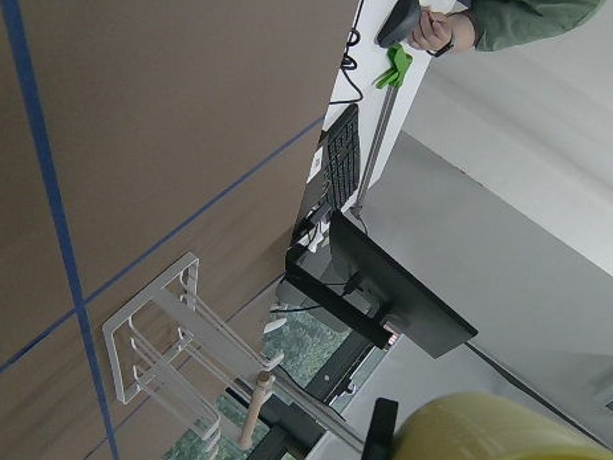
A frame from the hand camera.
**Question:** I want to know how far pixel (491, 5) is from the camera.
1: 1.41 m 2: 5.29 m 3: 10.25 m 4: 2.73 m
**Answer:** 1

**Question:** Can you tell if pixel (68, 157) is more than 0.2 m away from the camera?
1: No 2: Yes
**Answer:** 2

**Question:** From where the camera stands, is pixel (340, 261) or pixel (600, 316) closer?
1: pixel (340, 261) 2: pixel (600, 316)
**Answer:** 1

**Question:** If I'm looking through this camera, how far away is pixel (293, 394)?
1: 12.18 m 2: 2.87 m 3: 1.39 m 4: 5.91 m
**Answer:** 3

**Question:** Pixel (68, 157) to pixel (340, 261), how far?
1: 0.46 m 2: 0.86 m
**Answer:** 2

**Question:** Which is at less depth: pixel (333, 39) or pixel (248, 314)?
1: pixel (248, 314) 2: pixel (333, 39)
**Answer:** 2

